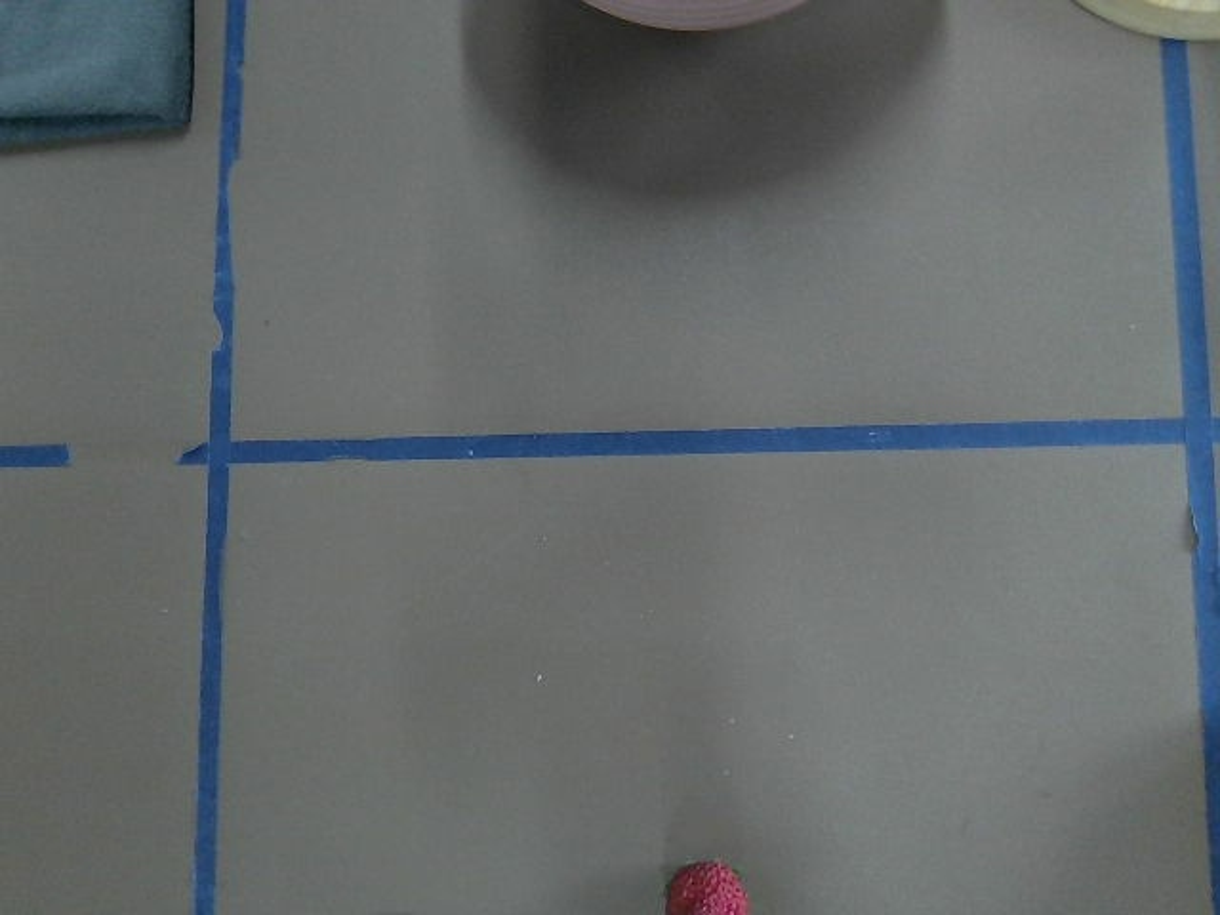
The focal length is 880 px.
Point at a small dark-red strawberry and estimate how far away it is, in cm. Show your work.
Position in the image: (704, 889)
Edge pixels: (666, 887), (742, 887)
Apparent size = 742 - 666 = 76 px
True size ≈ 2.9 cm
Depth = focal length * true size / apparent size = 880 * 2.9 / 76 = 33.6 cm
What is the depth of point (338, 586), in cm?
37.3
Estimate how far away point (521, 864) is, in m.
0.355
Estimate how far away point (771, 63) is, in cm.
37.0
